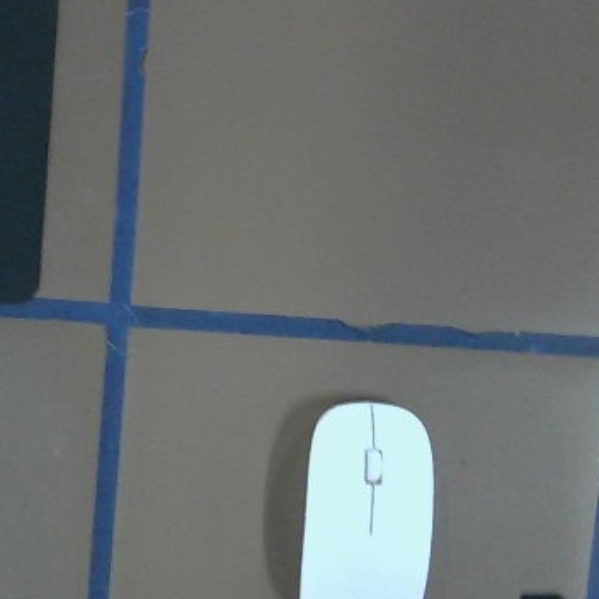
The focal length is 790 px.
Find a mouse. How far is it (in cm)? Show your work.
Location: (371, 455)
Edges: (306, 517), (431, 526)
Apparent span = sqrt((431 - 306)^2 + (526 - 517)^2) = 125 px
True span ≈ 5.6 cm
Depth = focal length * true span / apparent span = 790 * 5.6 / 125 = 35.4 cm
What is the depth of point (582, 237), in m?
0.364
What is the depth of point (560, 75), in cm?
35.8
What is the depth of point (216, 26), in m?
0.350
